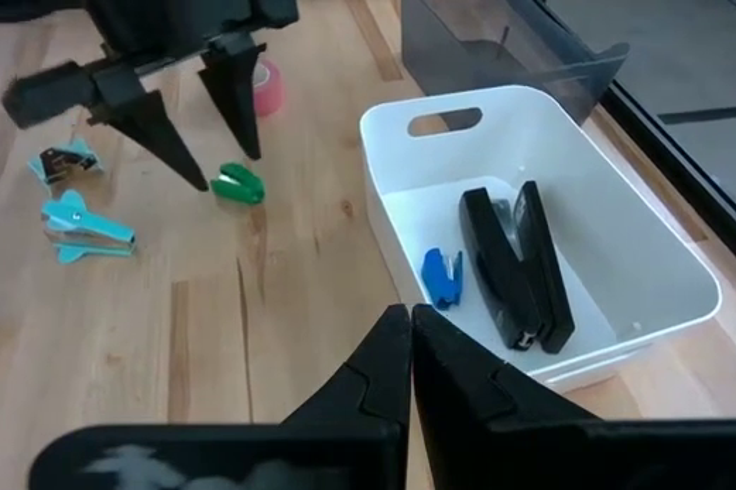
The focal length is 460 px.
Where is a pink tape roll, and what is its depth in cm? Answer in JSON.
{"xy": [267, 88], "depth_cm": 40.7}
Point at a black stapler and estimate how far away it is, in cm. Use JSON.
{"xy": [513, 269], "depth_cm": 28.4}
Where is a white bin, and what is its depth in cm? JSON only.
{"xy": [661, 254], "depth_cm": 25.0}
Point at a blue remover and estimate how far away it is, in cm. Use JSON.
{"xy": [442, 276], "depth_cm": 29.5}
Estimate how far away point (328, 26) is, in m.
0.53
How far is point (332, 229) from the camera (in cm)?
34.0
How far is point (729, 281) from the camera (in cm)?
33.0
